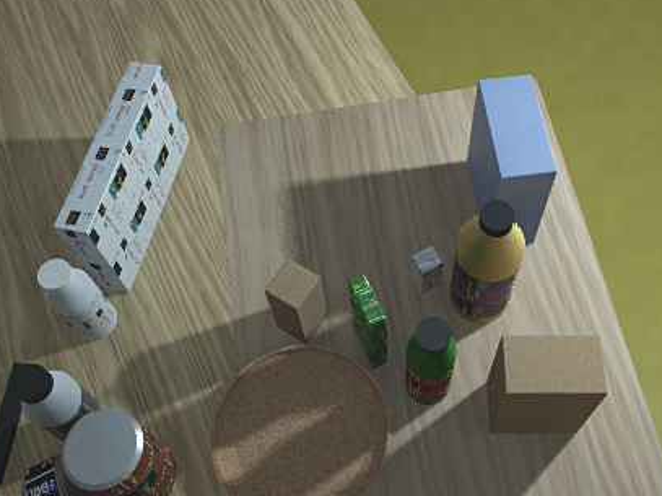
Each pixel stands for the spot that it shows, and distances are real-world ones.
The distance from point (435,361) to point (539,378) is 3.5 inches.
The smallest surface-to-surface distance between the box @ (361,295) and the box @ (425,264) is 2.5 inches.
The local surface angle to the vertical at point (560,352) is 90°.
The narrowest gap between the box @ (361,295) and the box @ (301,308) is 1.3 inches.
